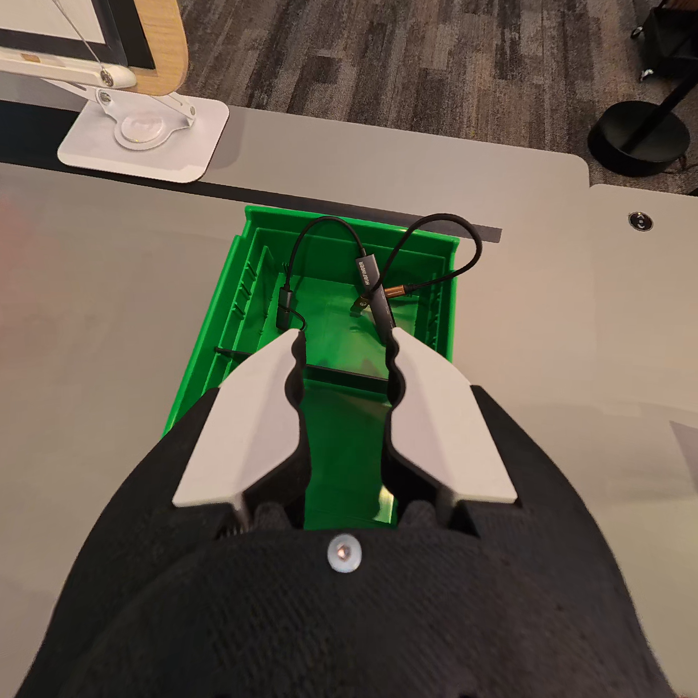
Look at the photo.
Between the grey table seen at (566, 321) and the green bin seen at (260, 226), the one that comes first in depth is the green bin.
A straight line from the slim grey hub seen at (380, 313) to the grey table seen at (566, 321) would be twenty-four centimetres long.
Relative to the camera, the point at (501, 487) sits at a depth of six centimetres.
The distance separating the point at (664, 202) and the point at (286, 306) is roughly sixty centimetres.
